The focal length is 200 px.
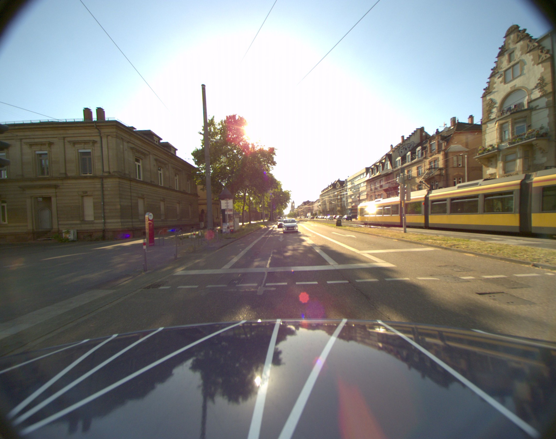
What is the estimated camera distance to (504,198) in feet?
35.4

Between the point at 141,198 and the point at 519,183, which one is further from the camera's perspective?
the point at 141,198

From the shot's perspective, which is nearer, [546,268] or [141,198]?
[546,268]

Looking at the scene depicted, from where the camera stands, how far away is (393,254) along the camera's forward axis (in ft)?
25.4

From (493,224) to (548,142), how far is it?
17.8 metres

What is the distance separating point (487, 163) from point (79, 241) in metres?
44.9

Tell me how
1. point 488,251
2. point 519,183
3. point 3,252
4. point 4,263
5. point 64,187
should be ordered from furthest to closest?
point 64,187
point 3,252
point 519,183
point 4,263
point 488,251

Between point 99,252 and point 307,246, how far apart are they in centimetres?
1159

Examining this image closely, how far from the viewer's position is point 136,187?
60.4ft

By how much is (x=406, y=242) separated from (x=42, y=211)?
28.4m

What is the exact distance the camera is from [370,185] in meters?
57.9

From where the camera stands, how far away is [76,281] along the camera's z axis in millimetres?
5752

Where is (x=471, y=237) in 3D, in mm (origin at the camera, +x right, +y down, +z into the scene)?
(11189, 934, 11348)

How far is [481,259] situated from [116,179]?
2283cm

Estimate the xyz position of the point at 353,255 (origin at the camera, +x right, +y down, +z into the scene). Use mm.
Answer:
(3048, 1391, 7995)

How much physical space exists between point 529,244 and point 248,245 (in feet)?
45.6

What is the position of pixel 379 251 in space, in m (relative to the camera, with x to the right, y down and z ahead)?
(4.42, 1.31, 8.54)

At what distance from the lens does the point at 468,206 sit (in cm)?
1535

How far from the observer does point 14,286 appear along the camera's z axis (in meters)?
5.33

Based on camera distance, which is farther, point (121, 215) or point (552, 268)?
point (121, 215)

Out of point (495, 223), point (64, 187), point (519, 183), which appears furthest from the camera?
point (64, 187)

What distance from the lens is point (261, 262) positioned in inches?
299

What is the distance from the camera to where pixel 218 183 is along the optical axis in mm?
27112
